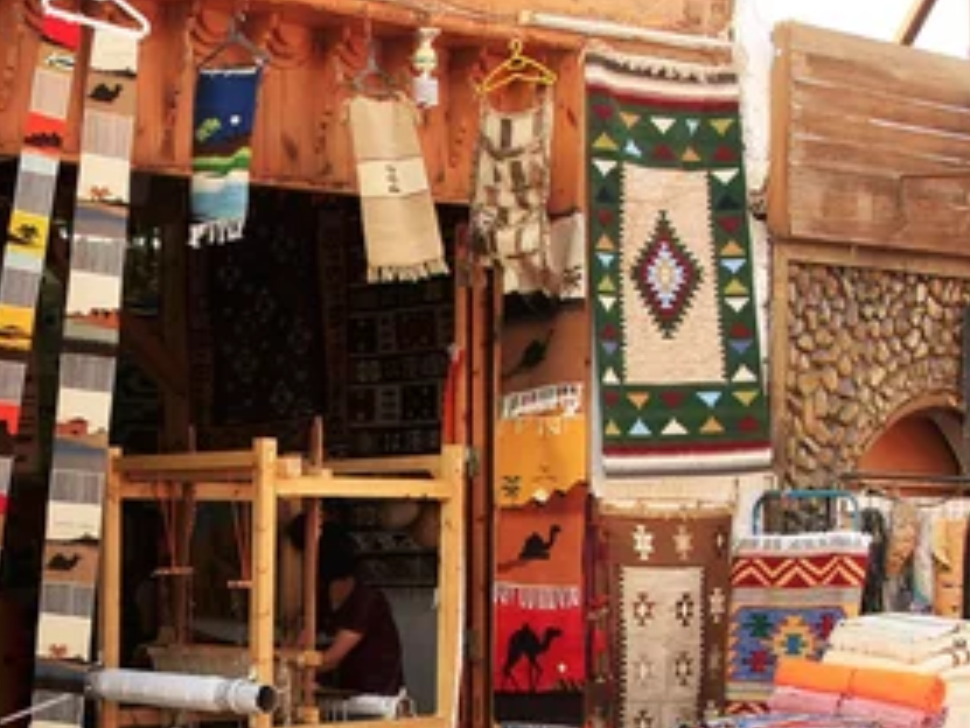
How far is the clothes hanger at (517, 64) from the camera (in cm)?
815.6
